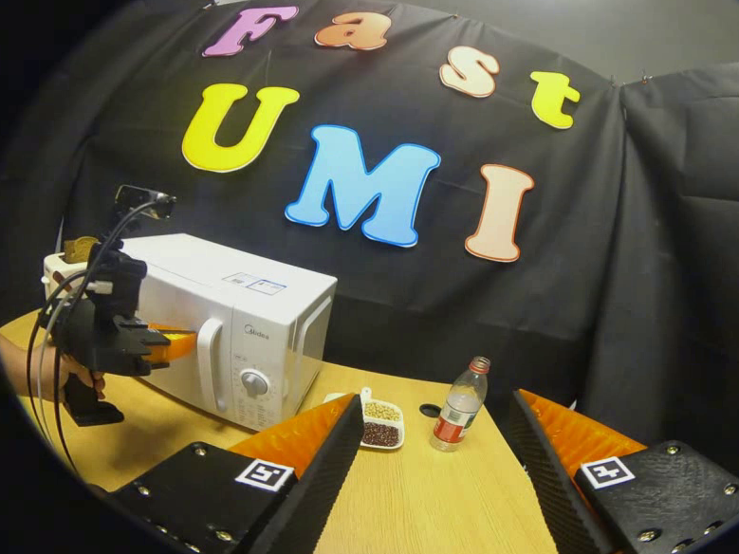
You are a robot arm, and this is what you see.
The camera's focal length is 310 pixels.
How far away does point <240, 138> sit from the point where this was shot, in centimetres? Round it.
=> approximately 70 cm
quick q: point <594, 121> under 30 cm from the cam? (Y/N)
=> N
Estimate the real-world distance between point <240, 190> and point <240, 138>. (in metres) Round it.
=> approximately 0.17 m
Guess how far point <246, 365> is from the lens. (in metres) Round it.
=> approximately 0.36 m
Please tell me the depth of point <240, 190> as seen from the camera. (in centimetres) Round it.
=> approximately 73 cm
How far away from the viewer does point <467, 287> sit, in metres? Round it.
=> approximately 0.74 m
